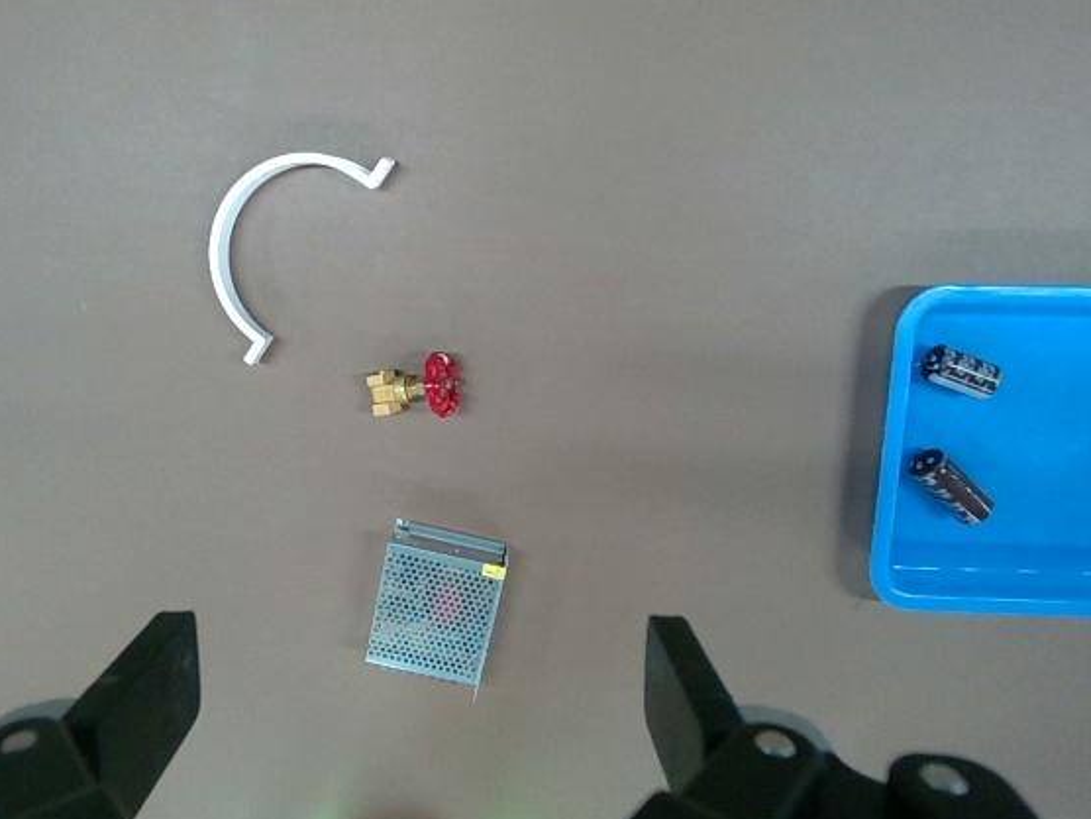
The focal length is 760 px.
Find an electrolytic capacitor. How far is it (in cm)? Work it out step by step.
Position in the image: (962, 497)
Opposite edges: (917, 454), (984, 518)
Span in the image = sqrt((984 - 917)**2 + (518 - 454)**2) = 93 px
Actual span ~ 6.9 cm
Depth = focal length * actual span / span in the image = 760 * 6.9 / 93 = 56.4 cm
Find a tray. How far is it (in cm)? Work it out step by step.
Position in the image: (1023, 440)
Opposite edges: (981, 287), (981, 611)
Span in the image = 611 - 287 = 324 px
Actual span ~ 26.3 cm
Depth = focal length * actual span / span in the image = 760 * 26.3 / 324 = 61.7 cm
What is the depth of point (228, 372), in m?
0.644
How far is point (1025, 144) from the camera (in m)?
0.582
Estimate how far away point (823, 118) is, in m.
0.586
